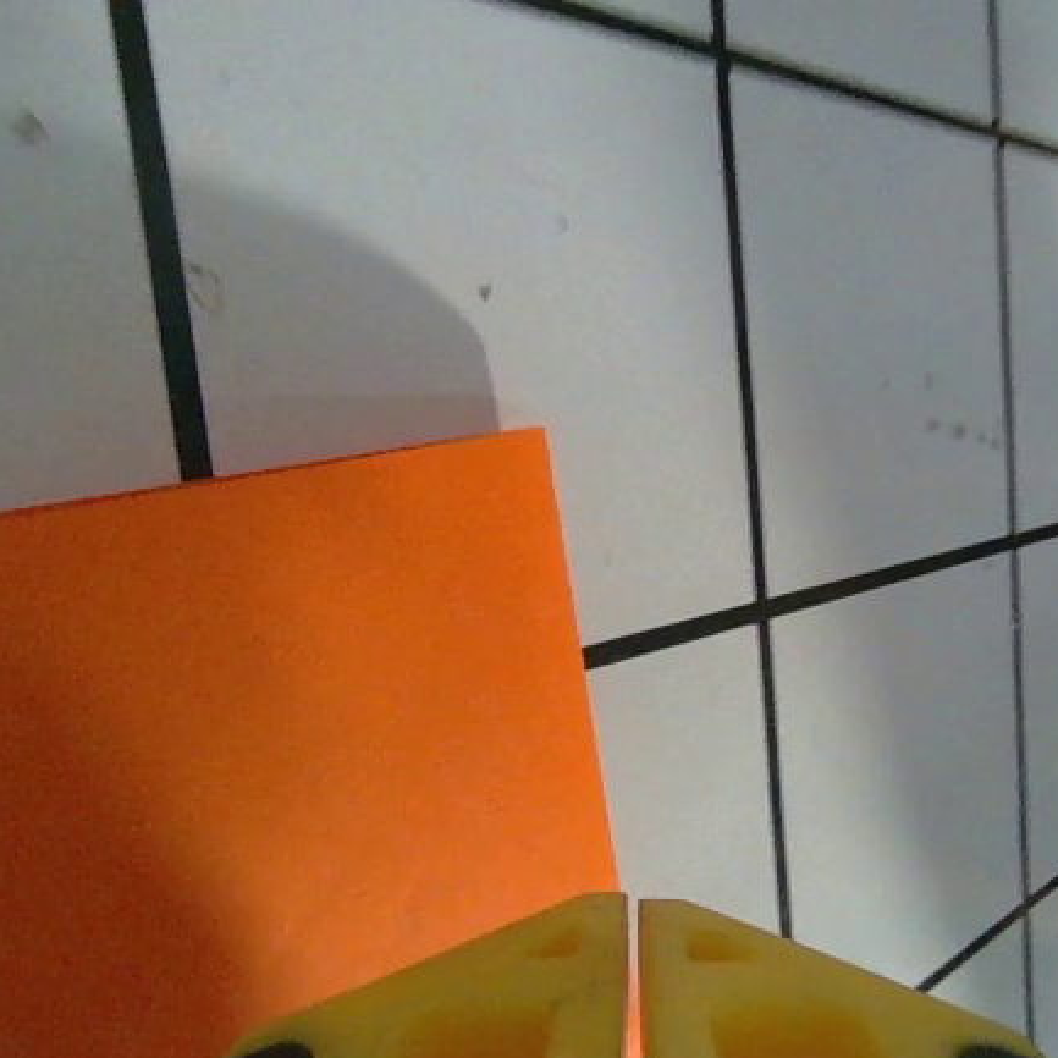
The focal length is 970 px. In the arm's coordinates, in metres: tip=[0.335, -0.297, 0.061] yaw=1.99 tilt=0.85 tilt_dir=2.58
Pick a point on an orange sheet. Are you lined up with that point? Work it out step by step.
Orange sheet: at (199, 756)
Going straight down, the gripper lands at: (413, 852)
Offset right in the image ~ -0.028 m
Offset up in the image ~ 0.017 m
Image right, in the arm's axes = (cos(yaw), sin(yaw)) = (cos(1.99), sin(1.99)) = (-0.407, 0.913)
Image up, in the arm's axes = (-sin(yaw), cos(yaw)) = (-0.913, -0.407)
Move = offset right * image right + offset up * image up = -0.028 * (-0.407, 0.913) + 0.017 * (-0.913, -0.407) = (-0.004, -0.032) m
New position = tip + move = (0.335, -0.297) + (-0.004, -0.032) = (0.331, -0.329) m
Distance to move = sqrt((-0.004)**2 + (-0.032)**2) = 0.032 m
Lined up (within 0.02 m)? 0.032 >= 0.02, so no
